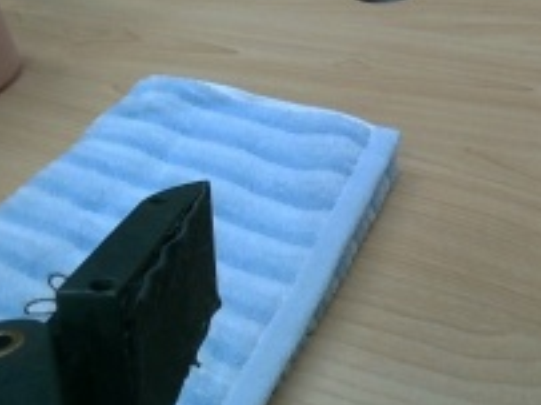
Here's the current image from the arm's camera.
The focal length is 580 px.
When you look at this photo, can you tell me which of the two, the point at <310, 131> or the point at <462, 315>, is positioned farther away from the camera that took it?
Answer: the point at <310, 131>
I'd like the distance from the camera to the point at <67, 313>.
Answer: 7.0 cm
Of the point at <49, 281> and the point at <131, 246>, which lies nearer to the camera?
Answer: the point at <131, 246>
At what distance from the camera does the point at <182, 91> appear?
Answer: 29.4 cm
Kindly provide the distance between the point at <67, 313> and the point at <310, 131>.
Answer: 20.0 cm
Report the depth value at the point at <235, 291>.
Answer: 21.8 cm
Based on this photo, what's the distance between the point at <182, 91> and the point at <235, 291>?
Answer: 12.0 cm
